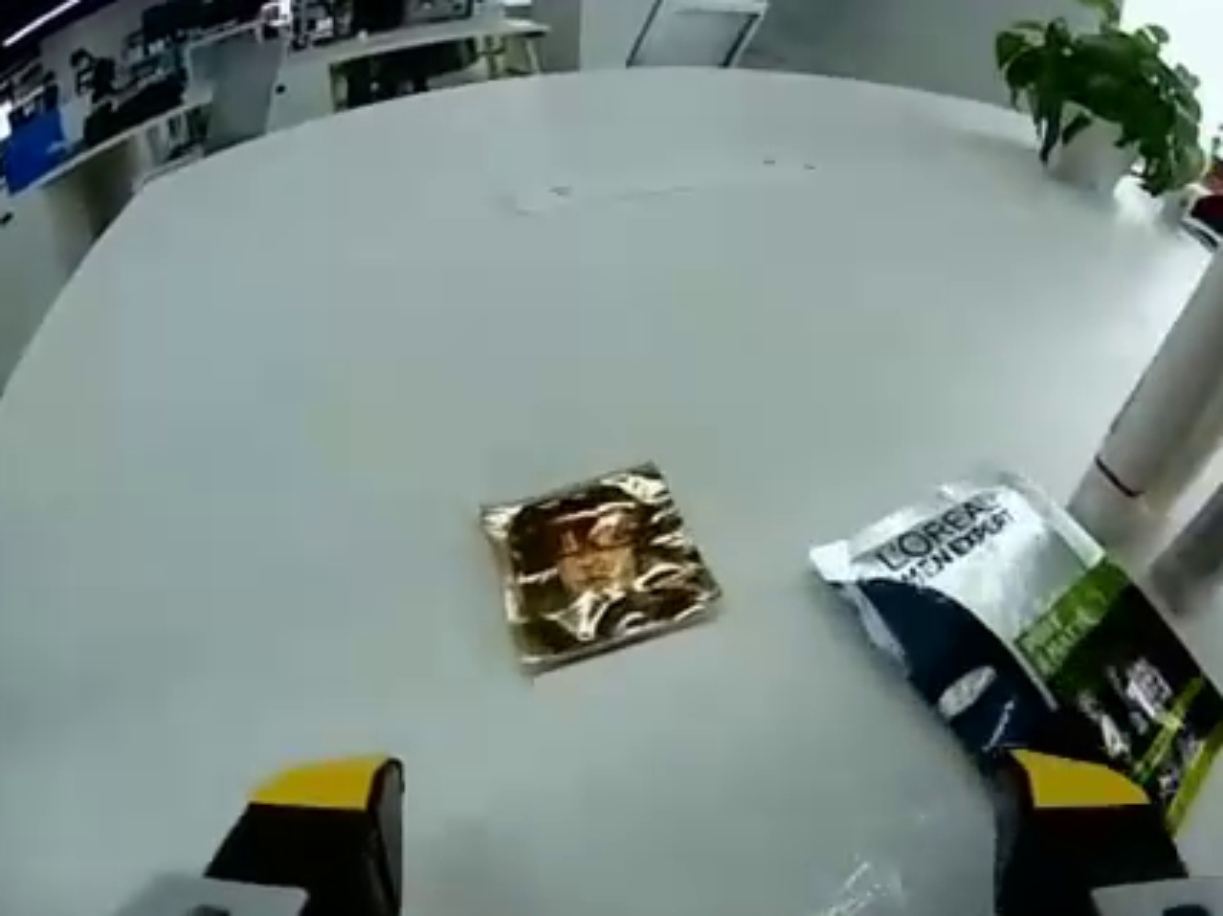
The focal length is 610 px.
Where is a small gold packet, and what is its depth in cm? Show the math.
Pixel: (604, 567)
Edge pixels: (507, 590), (689, 535)
Span in pixels = sqrt((689 - 507)^2 + (590 - 535)^2) = 190 px
Real span ≈ 6.2 cm
Distance = focal length * real span / span in pixels = 610 * 6.2 / 190 = 19.9 cm
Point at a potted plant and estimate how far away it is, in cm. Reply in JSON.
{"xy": [1115, 107], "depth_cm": 56.3}
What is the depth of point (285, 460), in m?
0.211
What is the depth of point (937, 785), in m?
0.150
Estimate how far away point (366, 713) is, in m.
0.150
